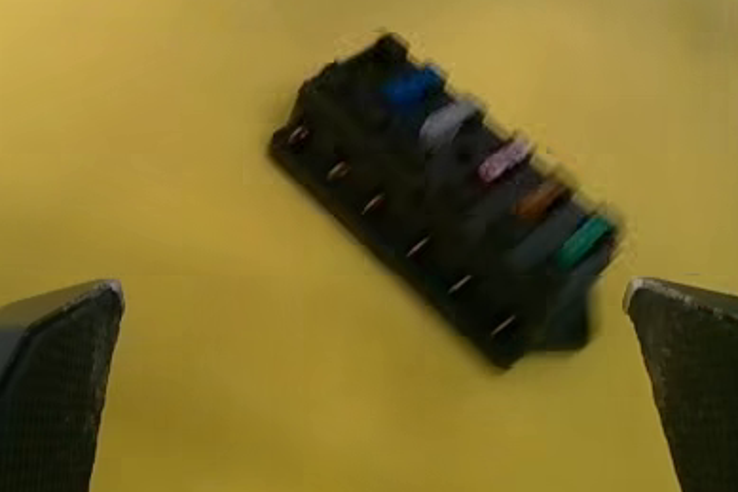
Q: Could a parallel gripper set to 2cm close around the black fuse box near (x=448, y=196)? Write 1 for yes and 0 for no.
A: 0
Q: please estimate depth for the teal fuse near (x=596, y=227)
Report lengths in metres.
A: Its depth is about 0.202m.
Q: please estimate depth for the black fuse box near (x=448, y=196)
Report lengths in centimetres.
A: Close to 20.1cm.
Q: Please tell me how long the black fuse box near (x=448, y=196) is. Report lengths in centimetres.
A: Somewhere around 10.7cm.
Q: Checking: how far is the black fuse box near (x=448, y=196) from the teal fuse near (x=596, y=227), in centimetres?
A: I get 4.1cm.
